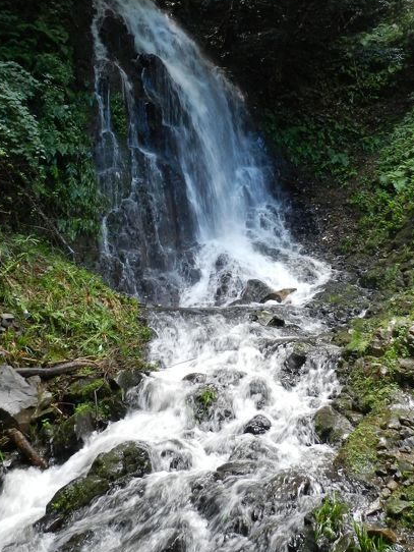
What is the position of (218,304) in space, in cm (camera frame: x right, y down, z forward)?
(21, 47, 817)

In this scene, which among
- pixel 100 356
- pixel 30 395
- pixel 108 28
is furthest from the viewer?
pixel 108 28

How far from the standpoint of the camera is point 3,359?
183 inches

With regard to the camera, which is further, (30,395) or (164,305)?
(164,305)

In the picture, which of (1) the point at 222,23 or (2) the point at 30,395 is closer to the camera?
(2) the point at 30,395

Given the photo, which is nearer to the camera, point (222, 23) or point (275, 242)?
point (275, 242)

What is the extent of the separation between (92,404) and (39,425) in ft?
1.70

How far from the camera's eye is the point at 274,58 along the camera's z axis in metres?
12.4

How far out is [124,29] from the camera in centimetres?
1014

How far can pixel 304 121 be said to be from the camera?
39.6 ft

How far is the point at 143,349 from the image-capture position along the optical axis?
5.93 meters

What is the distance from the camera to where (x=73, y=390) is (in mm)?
4743

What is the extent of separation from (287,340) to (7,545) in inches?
139

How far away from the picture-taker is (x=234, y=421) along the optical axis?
463 cm

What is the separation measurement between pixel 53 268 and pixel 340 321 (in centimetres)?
425

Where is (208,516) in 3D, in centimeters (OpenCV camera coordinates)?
(1, 174, 349)

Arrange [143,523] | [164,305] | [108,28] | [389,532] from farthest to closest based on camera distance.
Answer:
1. [108,28]
2. [164,305]
3. [143,523]
4. [389,532]

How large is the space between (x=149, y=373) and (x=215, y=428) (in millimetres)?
1248

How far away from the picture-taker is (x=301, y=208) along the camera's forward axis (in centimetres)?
1095

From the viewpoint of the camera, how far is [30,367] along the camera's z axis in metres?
4.73

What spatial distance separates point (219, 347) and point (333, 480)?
8.87 ft

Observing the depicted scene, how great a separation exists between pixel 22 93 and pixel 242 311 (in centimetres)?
463

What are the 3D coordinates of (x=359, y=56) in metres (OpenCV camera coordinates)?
(4.46, -6.41, 11.68)
